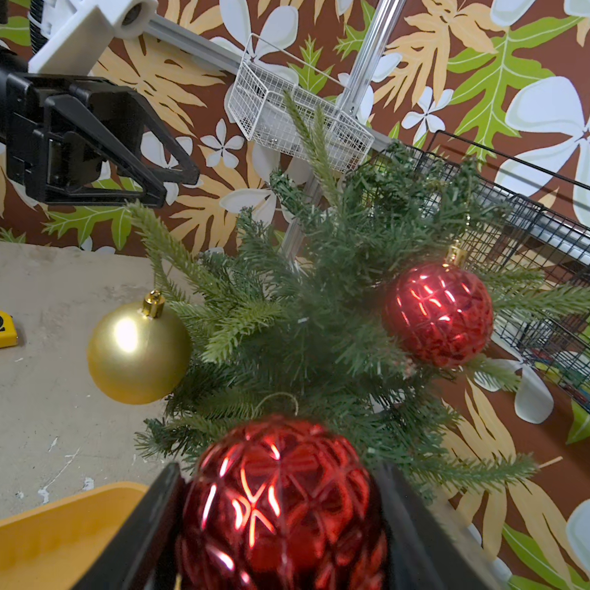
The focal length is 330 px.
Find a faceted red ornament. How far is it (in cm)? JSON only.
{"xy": [281, 517], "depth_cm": 6.9}
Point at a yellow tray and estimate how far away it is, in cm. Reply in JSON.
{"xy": [36, 549], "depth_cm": 29.2}
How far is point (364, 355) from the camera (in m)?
0.18
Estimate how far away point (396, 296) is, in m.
0.18
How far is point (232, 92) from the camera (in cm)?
64.7
